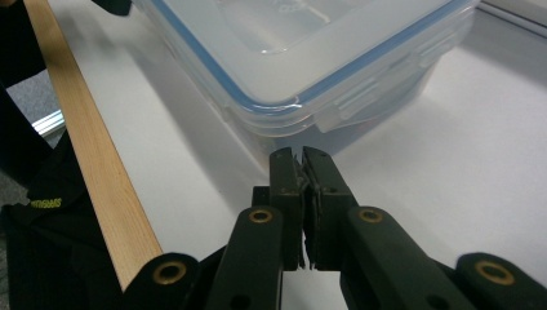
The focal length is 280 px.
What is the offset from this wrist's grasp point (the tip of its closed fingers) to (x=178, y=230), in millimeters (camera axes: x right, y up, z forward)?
(-60, -32, 39)

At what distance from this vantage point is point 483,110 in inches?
6.41

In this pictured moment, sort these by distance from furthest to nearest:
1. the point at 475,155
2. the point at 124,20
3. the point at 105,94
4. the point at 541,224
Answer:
the point at 124,20 > the point at 105,94 > the point at 475,155 > the point at 541,224

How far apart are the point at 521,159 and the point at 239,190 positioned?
0.493 ft

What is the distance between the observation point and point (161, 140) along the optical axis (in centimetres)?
18.4

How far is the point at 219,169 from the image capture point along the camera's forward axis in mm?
167

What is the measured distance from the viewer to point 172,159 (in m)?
0.175

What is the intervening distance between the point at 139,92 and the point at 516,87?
251mm

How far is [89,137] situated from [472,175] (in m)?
0.252

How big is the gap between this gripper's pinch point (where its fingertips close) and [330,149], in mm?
55

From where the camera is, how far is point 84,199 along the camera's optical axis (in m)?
0.256

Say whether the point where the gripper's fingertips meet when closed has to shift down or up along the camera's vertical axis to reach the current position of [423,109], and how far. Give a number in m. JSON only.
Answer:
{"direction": "up", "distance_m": 0.036}

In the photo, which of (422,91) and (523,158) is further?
(422,91)

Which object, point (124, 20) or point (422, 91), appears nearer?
point (422, 91)

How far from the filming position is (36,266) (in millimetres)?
210

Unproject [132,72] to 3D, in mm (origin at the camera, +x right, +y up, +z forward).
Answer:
(-112, 66, 222)

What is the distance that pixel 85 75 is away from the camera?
0.229 m

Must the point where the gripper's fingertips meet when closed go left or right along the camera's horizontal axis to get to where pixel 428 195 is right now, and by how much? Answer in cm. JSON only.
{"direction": "right", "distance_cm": 7.1}

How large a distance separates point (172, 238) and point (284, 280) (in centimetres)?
6.4

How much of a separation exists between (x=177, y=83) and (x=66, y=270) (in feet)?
0.545

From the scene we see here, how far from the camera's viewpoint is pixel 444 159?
0.494ft

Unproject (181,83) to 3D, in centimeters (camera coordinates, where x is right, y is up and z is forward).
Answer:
(-6.8, 5.4, 20.9)

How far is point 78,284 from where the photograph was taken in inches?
8.06

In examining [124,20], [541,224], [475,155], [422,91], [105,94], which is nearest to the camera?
[541,224]

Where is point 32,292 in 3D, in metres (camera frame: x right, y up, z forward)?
(-0.169, -0.097, 0.197)

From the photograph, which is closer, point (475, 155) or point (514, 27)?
point (475, 155)

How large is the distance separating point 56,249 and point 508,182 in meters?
0.311
